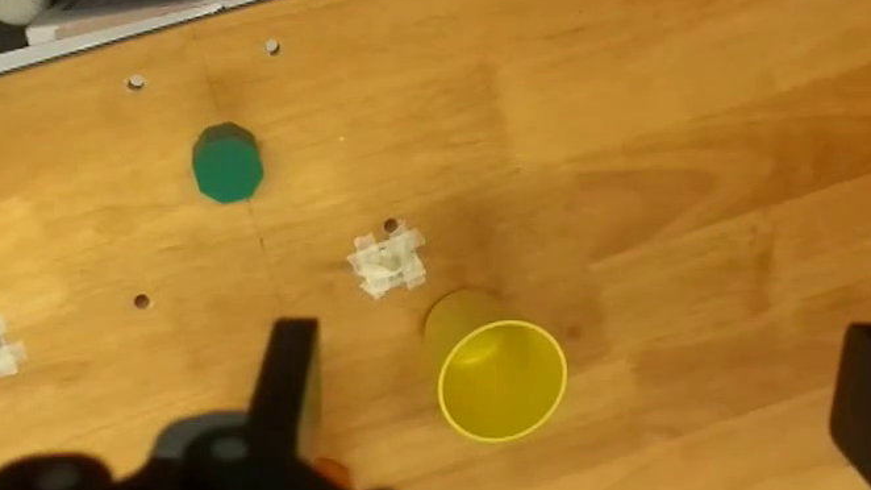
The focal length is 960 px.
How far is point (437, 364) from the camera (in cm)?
57.1
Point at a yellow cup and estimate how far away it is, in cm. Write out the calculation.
Pixel: (497, 356)
Edge pixels: (424, 329), (551, 413)
Apparent size = sqrt((551 - 424)^2 + (413 - 329)^2) = 152 px
Physical size: about 9.1 cm
Depth = focal length * physical size / apparent size = 960 * 9.1 / 152 = 57.5 cm
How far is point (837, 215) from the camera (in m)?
0.666
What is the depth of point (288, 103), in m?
0.569
